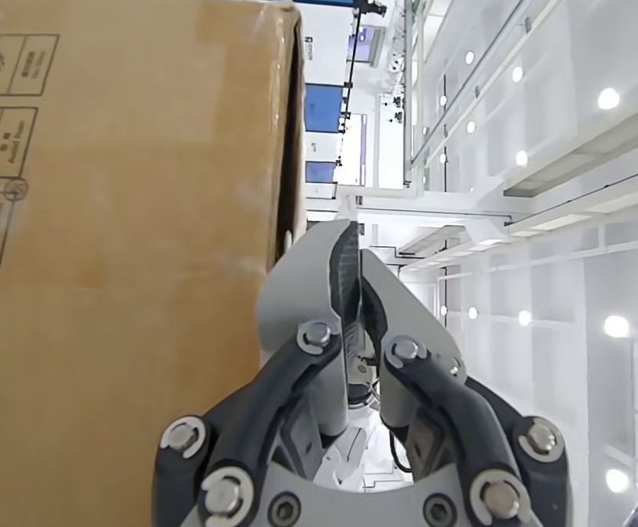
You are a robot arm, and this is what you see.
Prompt: If you stretched a string from the point at (232, 26) straight to the point at (307, 405), how long would it be? In meters, please.
Response: About 0.19 metres

Prompt: Determine whether the point at (307, 405) is positioned farther from the camera than the point at (62, 469). (yes/no)
Response: No

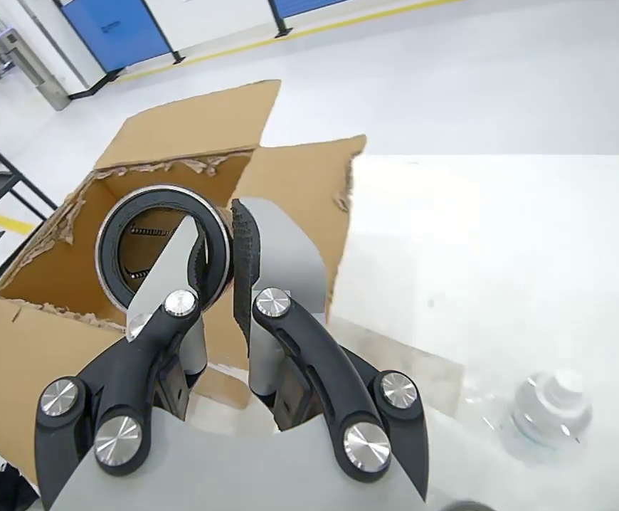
Prompt: If you stretched a string from the point at (163, 351) straight to the point at (206, 445), how long would it be? In meters, please.
Response: About 0.02 metres

Prompt: Determine whether the point at (206, 445) is positioned farther from the camera than the point at (465, 7). (yes/no)
Response: No

